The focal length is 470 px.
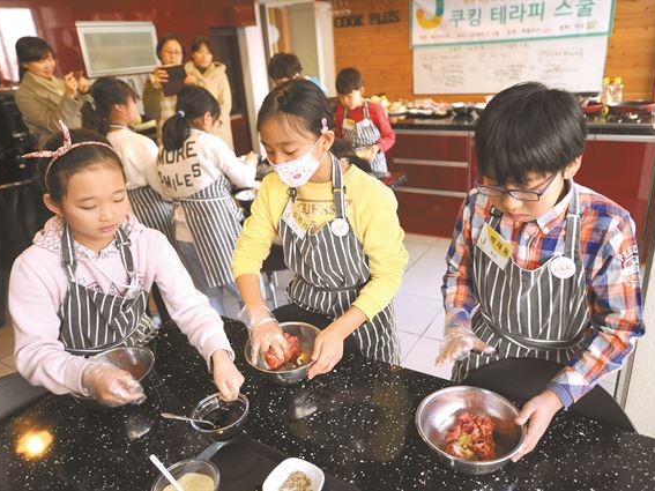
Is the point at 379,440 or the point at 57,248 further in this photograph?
the point at 57,248

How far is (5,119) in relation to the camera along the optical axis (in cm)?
396

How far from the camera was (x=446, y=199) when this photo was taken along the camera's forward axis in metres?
4.52

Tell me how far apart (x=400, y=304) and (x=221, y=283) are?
1.31 m

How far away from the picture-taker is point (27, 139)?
4.10 meters

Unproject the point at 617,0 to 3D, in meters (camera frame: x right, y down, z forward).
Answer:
(3.13, -2.65, 5.21)

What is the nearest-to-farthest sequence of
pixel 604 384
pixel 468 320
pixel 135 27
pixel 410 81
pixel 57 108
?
pixel 468 320 → pixel 604 384 → pixel 57 108 → pixel 135 27 → pixel 410 81

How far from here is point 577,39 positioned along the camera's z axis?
5501 mm

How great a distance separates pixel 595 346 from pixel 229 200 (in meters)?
2.25

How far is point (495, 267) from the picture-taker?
4.30ft

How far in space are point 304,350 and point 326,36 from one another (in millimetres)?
6801

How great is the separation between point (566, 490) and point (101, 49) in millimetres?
5793

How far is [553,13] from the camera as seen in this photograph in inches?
218

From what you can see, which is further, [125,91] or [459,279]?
[125,91]

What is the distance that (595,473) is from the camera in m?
0.96

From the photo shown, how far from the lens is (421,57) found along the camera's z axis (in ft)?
21.4

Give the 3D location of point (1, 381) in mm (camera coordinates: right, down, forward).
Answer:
(-949, 397, 1359)

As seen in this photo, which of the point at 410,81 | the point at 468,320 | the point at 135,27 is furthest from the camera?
the point at 410,81

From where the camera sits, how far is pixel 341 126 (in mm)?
4200

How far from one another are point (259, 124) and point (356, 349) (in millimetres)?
779

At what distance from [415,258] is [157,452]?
3404 millimetres

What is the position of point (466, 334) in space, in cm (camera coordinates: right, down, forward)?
(37, 24, 128)

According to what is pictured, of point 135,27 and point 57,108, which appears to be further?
point 135,27
